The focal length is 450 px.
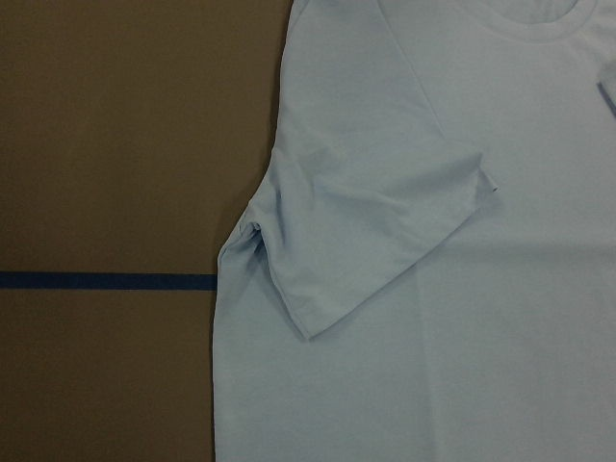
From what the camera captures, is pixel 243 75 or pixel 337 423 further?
pixel 243 75

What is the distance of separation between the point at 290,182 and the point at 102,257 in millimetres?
127

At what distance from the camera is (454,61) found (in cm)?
36.3

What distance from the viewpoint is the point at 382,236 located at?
311 millimetres

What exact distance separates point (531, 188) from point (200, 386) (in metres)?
0.284

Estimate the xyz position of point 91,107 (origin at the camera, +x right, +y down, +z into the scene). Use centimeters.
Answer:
(-14.0, -8.2, 28.9)

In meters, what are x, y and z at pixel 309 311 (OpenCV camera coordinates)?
(0.001, 0.049, 0.284)

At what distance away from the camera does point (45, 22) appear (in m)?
0.294

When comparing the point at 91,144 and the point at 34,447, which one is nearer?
the point at 34,447

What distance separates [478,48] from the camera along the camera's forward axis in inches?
14.62

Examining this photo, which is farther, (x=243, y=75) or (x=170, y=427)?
(x=243, y=75)

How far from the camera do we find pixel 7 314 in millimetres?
253

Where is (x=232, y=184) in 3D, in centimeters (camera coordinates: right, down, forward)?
(-5.1, -3.3, 30.0)

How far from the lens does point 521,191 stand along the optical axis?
348mm

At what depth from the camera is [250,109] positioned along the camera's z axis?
314mm

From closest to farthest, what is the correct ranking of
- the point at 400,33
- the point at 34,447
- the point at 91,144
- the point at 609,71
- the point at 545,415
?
the point at 34,447
the point at 91,144
the point at 545,415
the point at 400,33
the point at 609,71

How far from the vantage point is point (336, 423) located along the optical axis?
278 millimetres

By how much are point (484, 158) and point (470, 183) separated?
2.8cm

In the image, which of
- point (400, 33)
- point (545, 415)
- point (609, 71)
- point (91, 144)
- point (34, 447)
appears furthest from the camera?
point (609, 71)

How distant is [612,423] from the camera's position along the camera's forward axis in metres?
0.322

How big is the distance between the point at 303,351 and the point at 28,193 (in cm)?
19.3

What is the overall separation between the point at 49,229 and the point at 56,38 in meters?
0.129

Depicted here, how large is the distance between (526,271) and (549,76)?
17.6 cm
